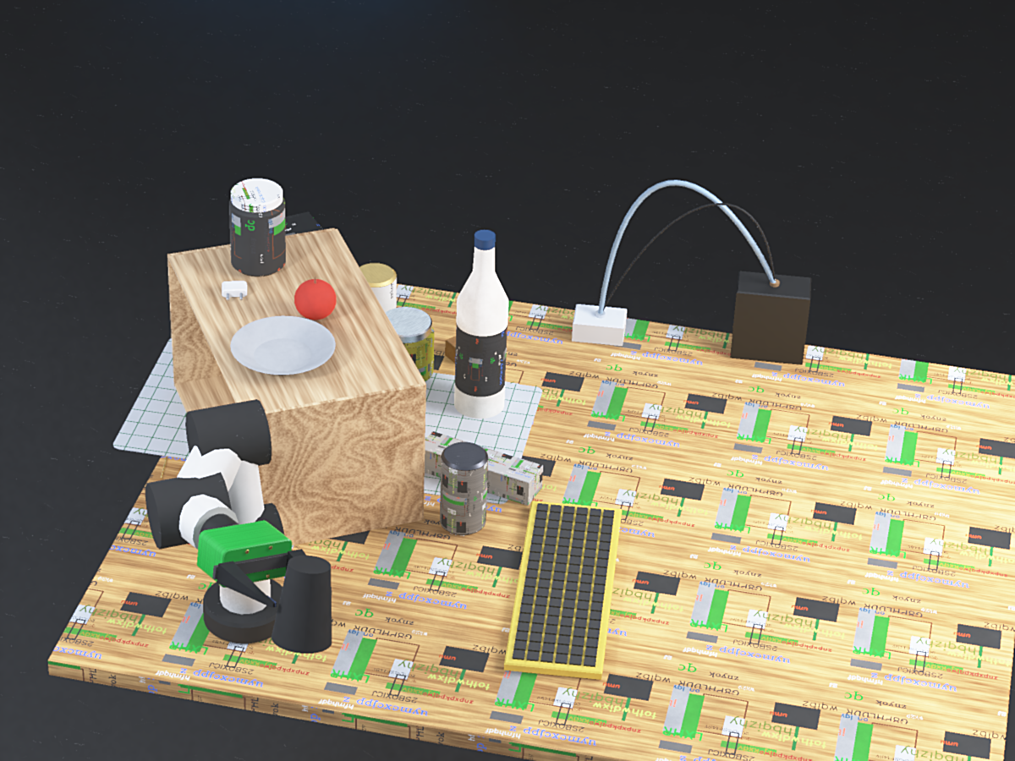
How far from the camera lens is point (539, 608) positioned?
3544 millimetres

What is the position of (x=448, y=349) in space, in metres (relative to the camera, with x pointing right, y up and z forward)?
(-0.091, 0.048, 4.048)

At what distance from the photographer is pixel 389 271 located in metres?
4.030

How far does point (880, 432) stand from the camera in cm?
393.6

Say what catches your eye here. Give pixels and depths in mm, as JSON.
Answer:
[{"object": "can", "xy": [463, 488], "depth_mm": 3644}, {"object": "cup", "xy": [304, 607], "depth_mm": 3134}]

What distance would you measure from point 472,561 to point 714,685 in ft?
1.331

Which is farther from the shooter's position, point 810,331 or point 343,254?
point 810,331

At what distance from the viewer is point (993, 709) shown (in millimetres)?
3433

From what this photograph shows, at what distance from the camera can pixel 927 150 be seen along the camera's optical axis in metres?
6.023

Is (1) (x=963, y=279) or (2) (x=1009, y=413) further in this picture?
(1) (x=963, y=279)

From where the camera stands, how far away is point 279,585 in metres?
3.537

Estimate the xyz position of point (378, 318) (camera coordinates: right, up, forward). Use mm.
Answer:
(-184, 89, 3719)

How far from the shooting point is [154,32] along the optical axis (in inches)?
250.83

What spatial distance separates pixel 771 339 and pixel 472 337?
0.506 meters

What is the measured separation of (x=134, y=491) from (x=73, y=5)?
6.575ft

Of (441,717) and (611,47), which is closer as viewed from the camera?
(441,717)

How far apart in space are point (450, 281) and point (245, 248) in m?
1.753

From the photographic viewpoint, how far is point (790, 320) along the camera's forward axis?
13.218 ft
